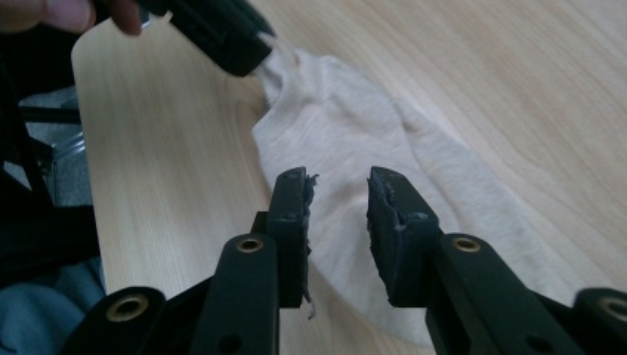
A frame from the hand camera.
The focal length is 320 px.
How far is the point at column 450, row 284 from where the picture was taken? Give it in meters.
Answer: 0.065m.
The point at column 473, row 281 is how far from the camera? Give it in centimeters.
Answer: 6.0cm.
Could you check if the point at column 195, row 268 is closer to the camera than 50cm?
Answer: Yes.
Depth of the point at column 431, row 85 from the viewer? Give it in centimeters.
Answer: 20.1cm.
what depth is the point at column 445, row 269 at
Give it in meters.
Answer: 0.068m.
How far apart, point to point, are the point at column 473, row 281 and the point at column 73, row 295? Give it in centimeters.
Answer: 32.6cm.
